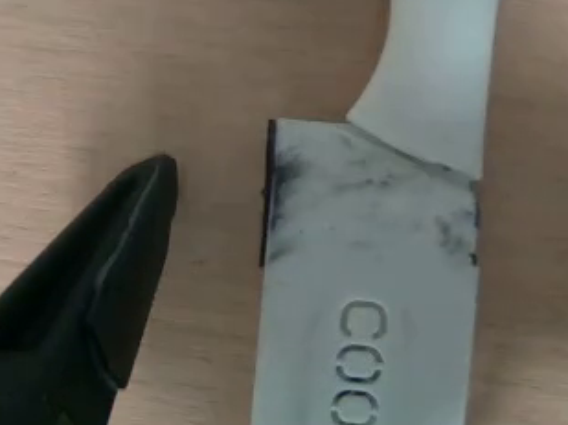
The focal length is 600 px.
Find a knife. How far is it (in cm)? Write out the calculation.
Pixel: (370, 343)
Edge pixels: (268, 173), (478, 195)
Apparent size = √((478 - 268)² + (195 - 173)²) = 211 px
Real size ≈ 4.5 cm
Depth = focal length × real size / apparent size = 600 × 4.5 / 211 = 12.8 cm
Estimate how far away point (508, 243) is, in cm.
15.2
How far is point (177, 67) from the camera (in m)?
0.15
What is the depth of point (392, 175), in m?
0.13
